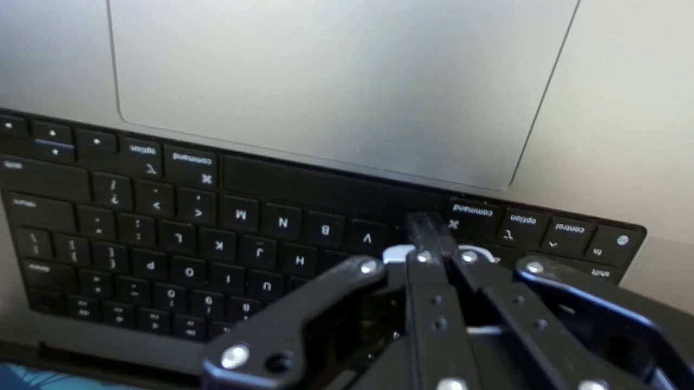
> Suppose the picture is drawn on a screen starting at its top row. Which shows up first, the trackpad or the space bar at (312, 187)?
the trackpad
> If this photo were rotated 180 degrees, which would then sit nearer the top edge, the space bar or the trackpad?
the space bar
